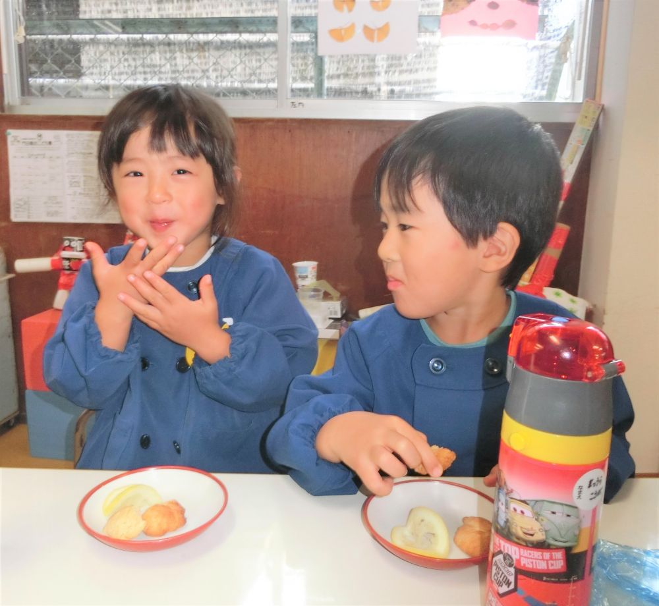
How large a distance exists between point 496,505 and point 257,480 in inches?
14.6

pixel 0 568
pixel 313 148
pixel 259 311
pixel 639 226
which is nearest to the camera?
pixel 0 568

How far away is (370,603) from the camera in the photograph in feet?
1.72

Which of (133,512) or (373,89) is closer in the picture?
(133,512)

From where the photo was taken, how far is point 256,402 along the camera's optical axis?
0.99 metres

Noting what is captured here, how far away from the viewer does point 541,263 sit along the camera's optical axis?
1.96 m

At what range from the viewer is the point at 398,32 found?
2.14 meters

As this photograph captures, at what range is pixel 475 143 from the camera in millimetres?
787

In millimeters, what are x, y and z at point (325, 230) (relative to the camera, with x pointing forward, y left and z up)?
(2219, 14, 283)

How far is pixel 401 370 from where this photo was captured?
0.91 m

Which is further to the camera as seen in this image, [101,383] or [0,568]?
[101,383]

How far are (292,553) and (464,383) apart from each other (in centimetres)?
39

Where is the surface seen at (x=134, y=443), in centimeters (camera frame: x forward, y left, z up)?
(105, 36, -26)

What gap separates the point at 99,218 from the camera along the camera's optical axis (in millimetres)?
2303

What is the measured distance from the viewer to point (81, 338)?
3.10 ft

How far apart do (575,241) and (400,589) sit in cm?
185

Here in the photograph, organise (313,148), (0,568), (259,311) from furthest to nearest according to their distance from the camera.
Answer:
(313,148), (259,311), (0,568)

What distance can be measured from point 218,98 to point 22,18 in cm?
88

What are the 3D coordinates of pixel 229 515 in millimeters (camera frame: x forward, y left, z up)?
(654, 115, -243)

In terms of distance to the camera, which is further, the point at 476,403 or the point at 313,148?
the point at 313,148

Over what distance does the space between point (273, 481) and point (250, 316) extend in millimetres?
412

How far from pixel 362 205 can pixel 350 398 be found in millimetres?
1466

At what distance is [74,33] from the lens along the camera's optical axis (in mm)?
2334
